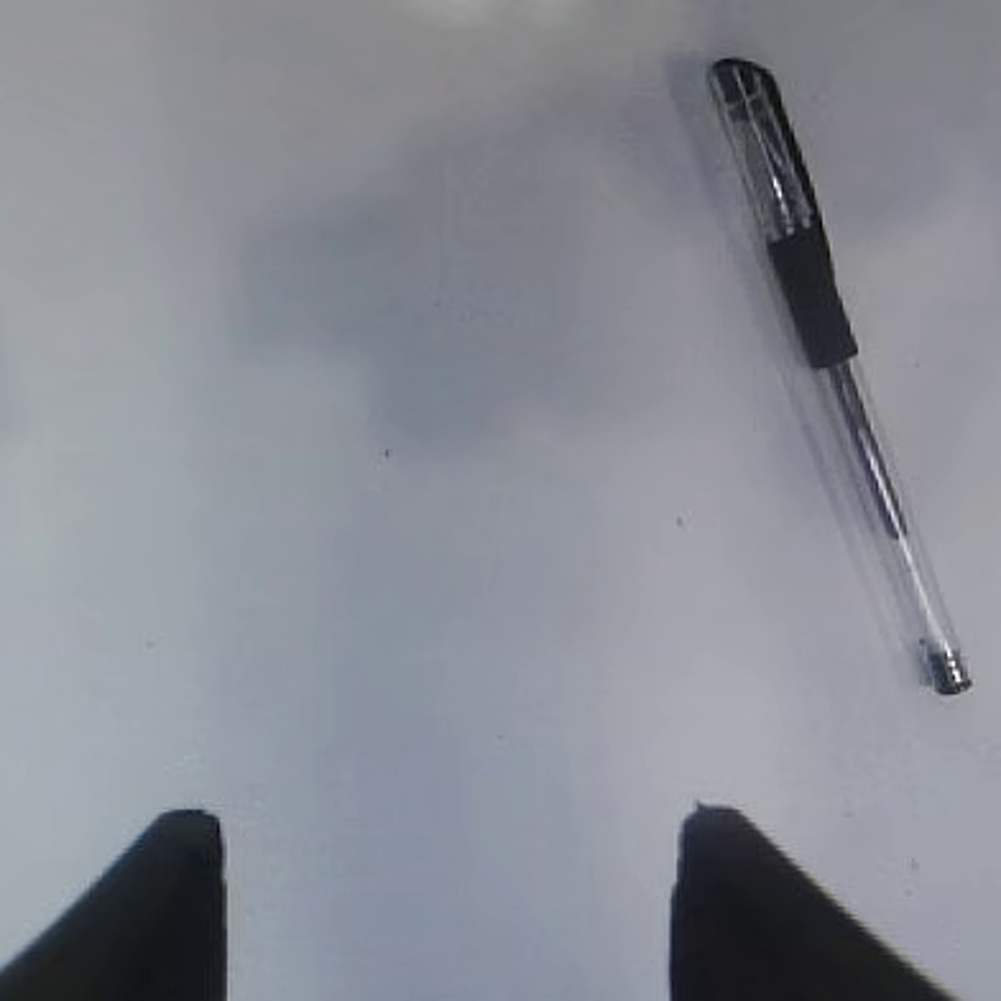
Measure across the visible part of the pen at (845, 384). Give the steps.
Actual size ≈ 15.0 cm
Endpoints: (735, 58), (950, 692)
Size in pixels = sqrt((950 - 735)^2 + (692 - 58)^2) = 669 px
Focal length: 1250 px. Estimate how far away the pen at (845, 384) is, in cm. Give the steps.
Depth = focal length * actual size / size in pixels = 1250 * 15.0 / 669 = 28.0 cm
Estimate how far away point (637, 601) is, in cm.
27.8
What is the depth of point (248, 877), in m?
0.26
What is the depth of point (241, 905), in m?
0.26
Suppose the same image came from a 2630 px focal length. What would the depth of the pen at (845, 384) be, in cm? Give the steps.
Depth = focal length * actual size / size in pixels = 2630 * 15.0 / 669 = 59.0 cm
